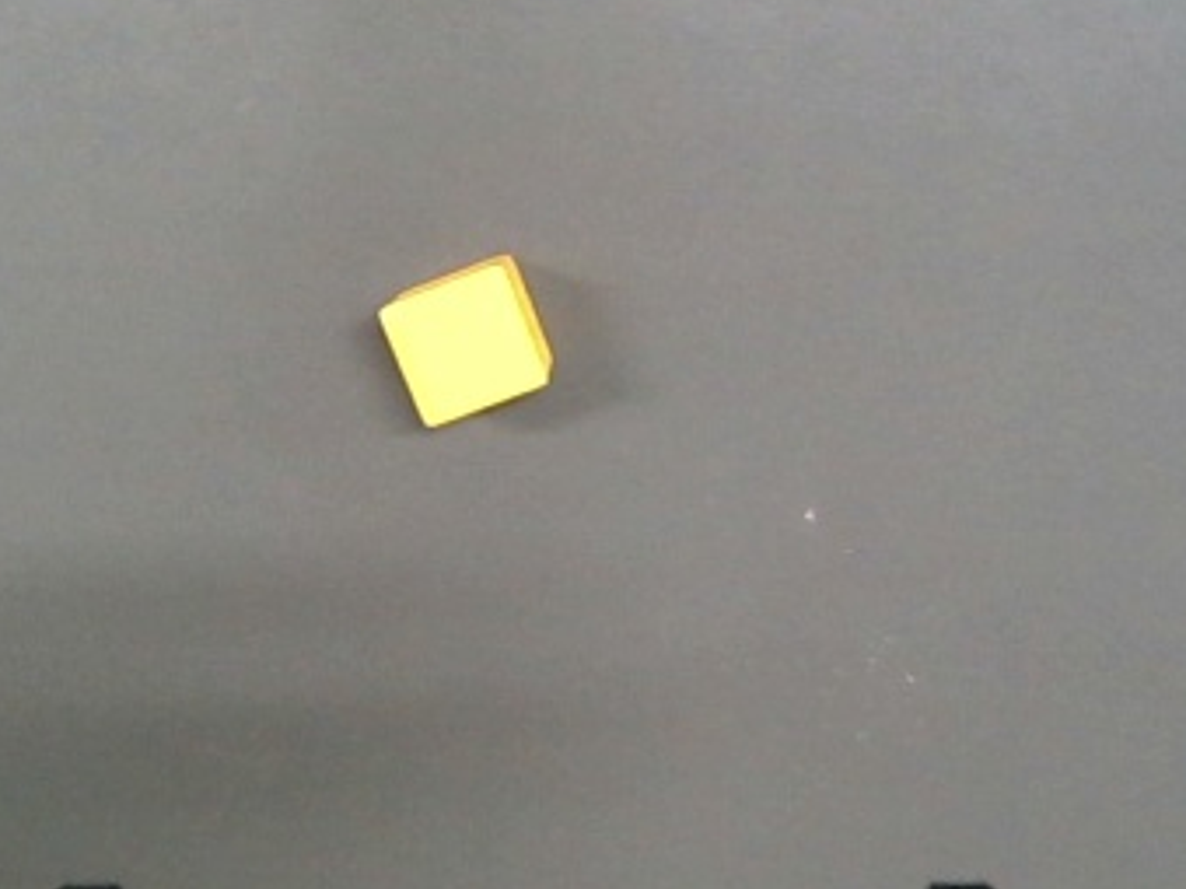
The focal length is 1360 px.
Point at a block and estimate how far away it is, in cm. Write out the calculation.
Location: (467, 341)
Opposite edges: (399, 369), (533, 315)
Size in pixels = √((533 − 399)² + (369 − 315)²) = 144 px
Real size ≈ 5.5 cm
Depth = focal length × real size / size in pixels = 1360 × 5.5 / 144 = 51.9 cm
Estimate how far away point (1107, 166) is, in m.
0.545
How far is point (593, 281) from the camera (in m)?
0.557
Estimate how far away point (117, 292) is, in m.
0.561
